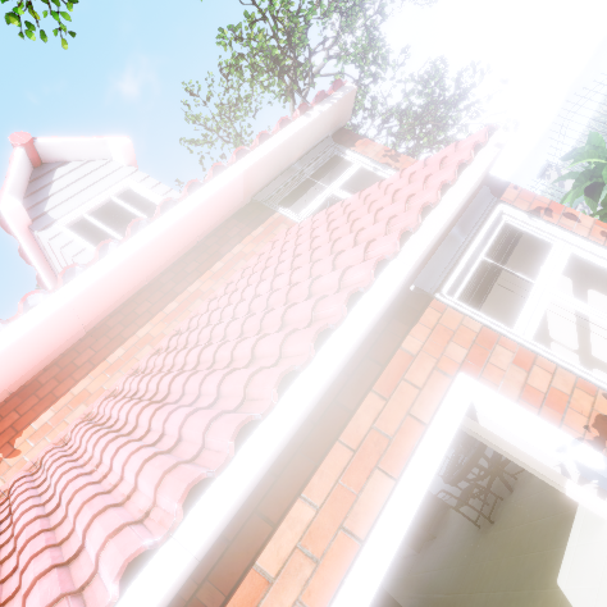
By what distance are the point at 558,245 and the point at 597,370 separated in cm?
181

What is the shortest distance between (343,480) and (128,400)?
7.09 feet

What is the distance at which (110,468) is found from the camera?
2453 millimetres

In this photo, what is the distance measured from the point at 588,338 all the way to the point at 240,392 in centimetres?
376

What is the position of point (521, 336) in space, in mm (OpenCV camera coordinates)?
(1408, 223, 2761)

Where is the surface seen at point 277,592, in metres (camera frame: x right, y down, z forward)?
(-0.12, 1.29, 1.72)

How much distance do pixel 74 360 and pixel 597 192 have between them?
20.4ft

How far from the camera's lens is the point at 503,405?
2.41 meters

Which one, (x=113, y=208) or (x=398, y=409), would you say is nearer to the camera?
(x=398, y=409)

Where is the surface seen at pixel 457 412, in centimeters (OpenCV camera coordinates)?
(87, 63, 234)

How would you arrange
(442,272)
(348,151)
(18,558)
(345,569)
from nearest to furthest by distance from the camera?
(345,569) → (18,558) → (442,272) → (348,151)

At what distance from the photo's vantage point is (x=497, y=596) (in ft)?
16.9

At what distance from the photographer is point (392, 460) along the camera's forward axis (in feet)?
7.08

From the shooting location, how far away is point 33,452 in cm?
384

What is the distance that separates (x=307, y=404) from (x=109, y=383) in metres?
3.28

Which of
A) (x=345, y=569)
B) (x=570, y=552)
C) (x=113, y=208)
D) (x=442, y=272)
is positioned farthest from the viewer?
(x=113, y=208)

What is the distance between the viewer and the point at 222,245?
19.4ft

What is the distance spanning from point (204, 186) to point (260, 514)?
4.74 meters

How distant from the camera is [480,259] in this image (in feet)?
10.7

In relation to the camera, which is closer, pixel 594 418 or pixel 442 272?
pixel 594 418

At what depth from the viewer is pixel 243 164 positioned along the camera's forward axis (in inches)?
239

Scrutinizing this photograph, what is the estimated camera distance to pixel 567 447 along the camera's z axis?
229cm

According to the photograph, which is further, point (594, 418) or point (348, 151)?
point (348, 151)
